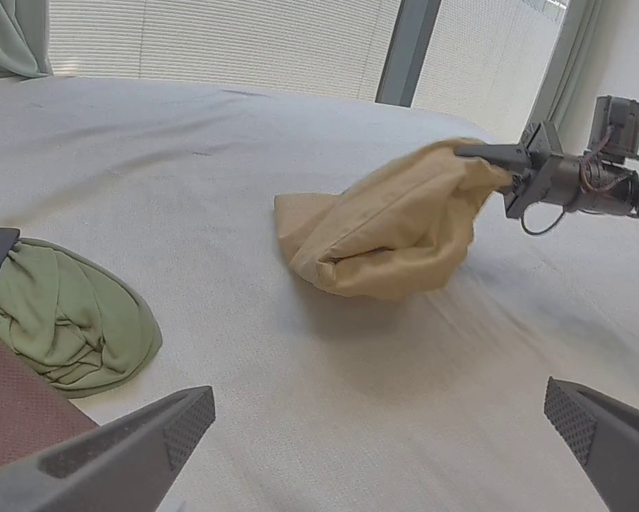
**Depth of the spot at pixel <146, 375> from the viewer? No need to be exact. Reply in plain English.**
In camera coordinates, the spot at pixel <146, 375> has a depth of 24 cm.

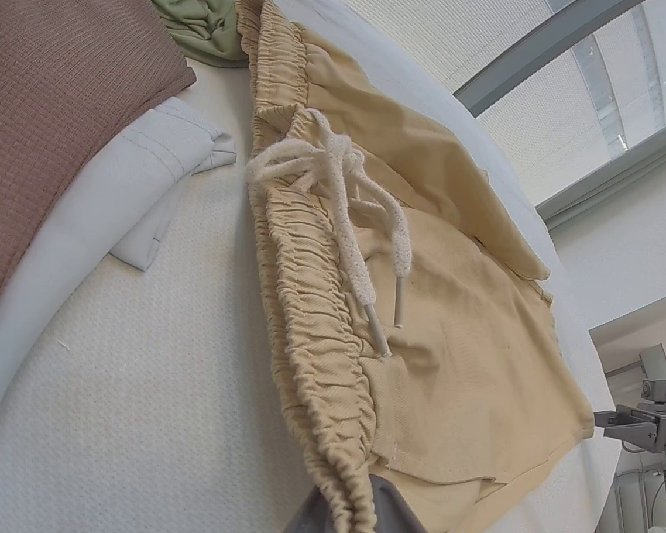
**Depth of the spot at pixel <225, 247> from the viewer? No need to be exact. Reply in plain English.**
In camera coordinates, the spot at pixel <225, 247> has a depth of 13 cm.

